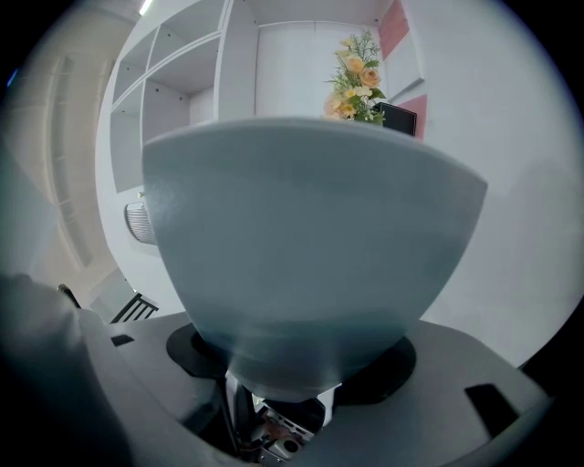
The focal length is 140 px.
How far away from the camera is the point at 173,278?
4.3 centimetres

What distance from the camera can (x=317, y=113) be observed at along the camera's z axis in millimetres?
402

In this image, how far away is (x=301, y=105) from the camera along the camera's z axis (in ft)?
1.296
